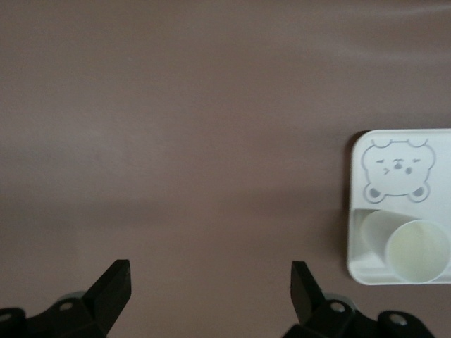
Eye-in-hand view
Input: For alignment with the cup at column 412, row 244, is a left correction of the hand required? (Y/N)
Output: N
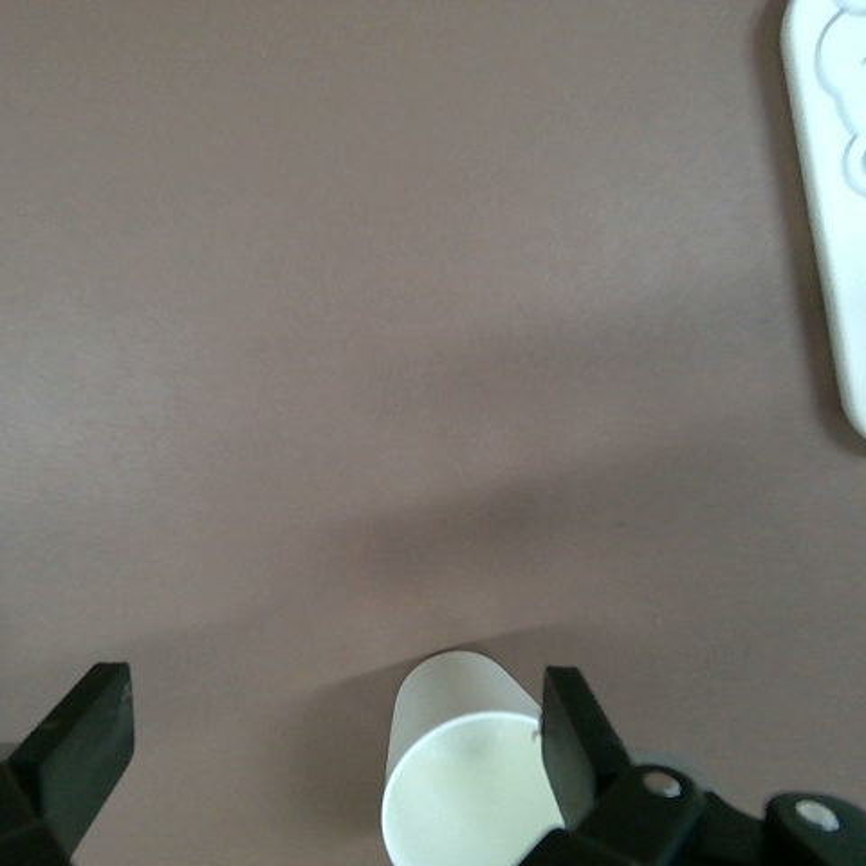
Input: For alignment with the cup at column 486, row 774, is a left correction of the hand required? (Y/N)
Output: N
